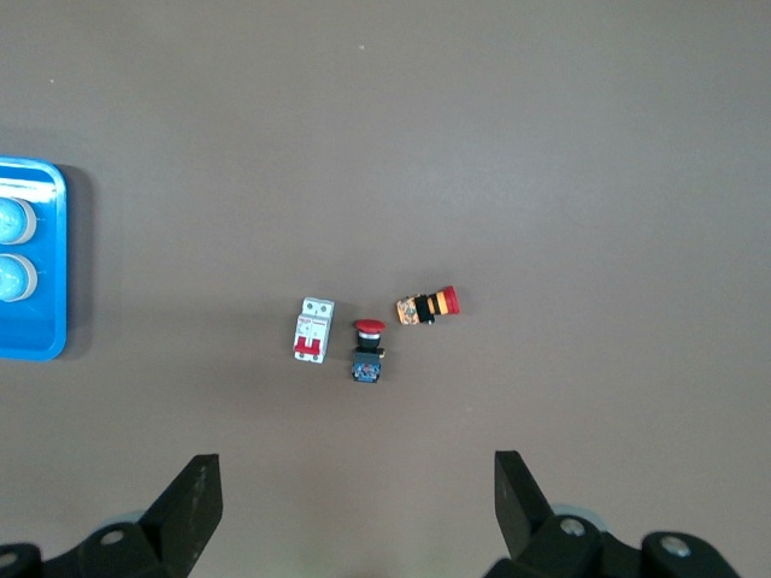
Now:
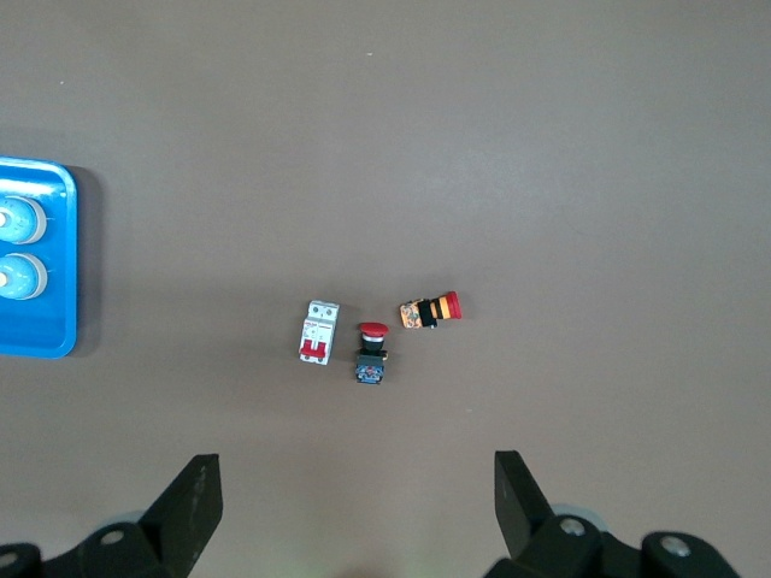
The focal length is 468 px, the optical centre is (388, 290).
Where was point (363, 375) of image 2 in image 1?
[359, 373]
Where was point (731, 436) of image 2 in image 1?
[740, 432]
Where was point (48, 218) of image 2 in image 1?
[38, 218]
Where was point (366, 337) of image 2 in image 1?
[363, 334]
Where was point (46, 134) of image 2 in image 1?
[36, 133]
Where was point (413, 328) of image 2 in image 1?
[410, 324]
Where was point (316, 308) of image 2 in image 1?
[310, 305]
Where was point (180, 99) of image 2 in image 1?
[171, 96]
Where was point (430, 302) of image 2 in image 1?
[427, 298]
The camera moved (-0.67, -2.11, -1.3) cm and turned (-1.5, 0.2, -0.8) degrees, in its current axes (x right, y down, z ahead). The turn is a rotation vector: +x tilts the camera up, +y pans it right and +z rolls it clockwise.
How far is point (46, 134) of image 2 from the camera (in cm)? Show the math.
Match in image 1: (36, 133)
Lens distortion: small
Corrected for the turn = (36, 133) rotated by (1.5, -0.2, 0.8) degrees = (32, 114)
Disparity in y = 114 - 134 = -20 px
Pixels from centre = 114 - 290 = -176 px
Depth = (focal length * move down - pixels from centre * move ahead) / disparity = (468 * (-2.11) - (-176) * (-1.3)) / (-20) = (-987.48 - 228.8) / (-20) = -1216.28 / (-20) = 60.8 cm
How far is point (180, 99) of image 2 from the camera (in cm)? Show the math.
Match in image 1: (171, 96)
Lens distortion: small
Corrected for the turn = (171, 96) rotated by (1.5, -0.2, 0.8) degrees = (169, 78)
Disparity in y = 78 - 99 = -21 px
Pixels from centre = 78 - 290 = -212 px
Depth = (focal length * move down - pixels from centre * move ahead) / disparity = (468 * (-2.11) - (-212) * (-1.3)) / (-21) = (-987.48 - 275.6) / (-21) = -1263.08 / (-21) = 60.1 cm
